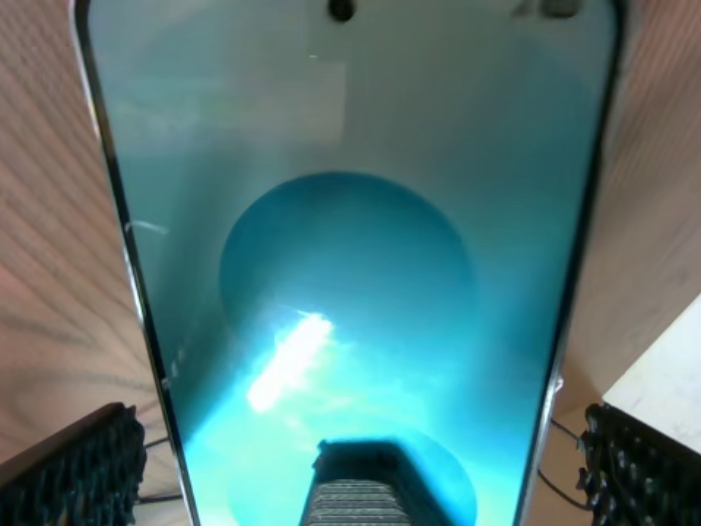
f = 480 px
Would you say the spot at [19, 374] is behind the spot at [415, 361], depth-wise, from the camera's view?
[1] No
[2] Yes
2

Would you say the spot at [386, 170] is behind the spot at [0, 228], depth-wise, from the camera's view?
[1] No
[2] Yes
1

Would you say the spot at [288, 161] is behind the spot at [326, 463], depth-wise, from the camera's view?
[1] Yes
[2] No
2

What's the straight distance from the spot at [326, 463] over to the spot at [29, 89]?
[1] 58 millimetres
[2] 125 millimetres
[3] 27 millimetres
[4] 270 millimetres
2

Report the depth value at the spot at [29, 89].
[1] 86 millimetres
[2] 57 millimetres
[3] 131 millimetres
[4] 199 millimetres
3

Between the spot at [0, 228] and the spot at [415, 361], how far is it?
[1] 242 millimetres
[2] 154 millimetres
2

